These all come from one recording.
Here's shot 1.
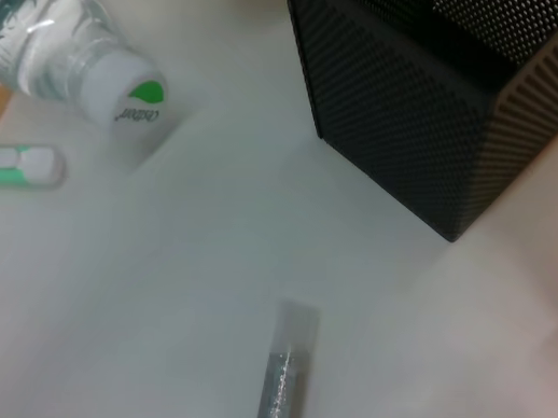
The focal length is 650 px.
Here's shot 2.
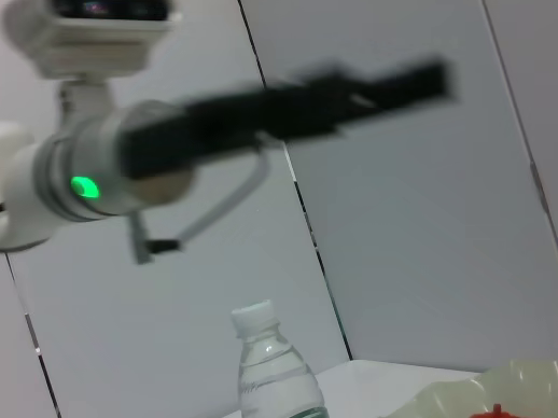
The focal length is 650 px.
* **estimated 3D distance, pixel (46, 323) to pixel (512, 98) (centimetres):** 59.8
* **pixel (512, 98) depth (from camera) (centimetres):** 61.2
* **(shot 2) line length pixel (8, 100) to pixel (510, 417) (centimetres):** 69.0
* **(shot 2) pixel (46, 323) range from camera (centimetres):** 81.5
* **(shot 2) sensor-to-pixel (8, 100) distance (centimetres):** 82.9
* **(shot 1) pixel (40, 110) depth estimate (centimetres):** 29.8
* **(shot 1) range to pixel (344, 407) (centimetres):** 23.1
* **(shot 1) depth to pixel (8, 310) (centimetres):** 26.4
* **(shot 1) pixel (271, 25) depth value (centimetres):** 29.5
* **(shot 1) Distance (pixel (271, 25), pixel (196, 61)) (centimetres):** 3.7
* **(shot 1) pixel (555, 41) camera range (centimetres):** 15.8
